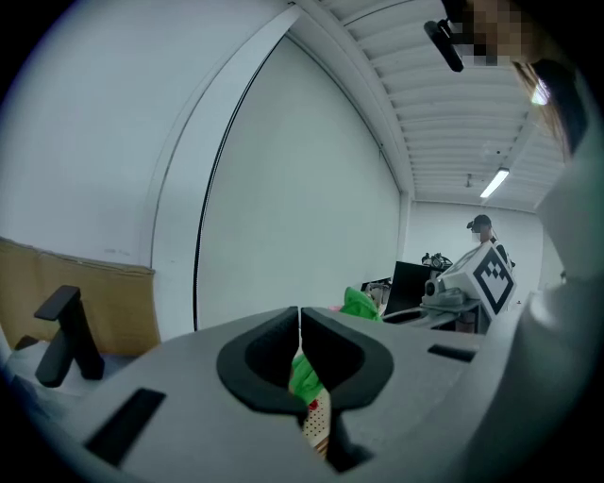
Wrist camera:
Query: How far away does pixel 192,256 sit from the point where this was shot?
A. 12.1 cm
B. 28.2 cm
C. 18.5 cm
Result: B
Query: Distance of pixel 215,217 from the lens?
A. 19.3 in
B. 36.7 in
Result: A
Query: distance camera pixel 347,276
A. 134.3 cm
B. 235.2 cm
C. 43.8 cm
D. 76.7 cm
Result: A
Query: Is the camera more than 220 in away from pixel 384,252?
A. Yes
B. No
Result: B
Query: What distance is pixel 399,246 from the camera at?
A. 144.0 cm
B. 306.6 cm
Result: B
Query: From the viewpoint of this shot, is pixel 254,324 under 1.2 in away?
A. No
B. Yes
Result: A
